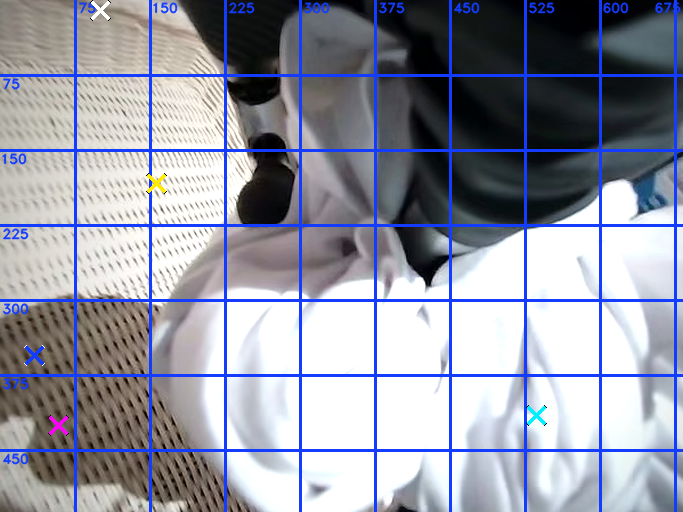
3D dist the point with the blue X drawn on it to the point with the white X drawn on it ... 0.246 metres
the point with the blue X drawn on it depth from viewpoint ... 0.210 metres
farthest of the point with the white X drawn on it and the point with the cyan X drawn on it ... the point with the white X drawn on it
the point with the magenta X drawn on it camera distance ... 0.204 metres
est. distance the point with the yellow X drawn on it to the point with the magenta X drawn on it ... 0.184 metres
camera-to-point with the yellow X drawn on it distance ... 0.299 metres
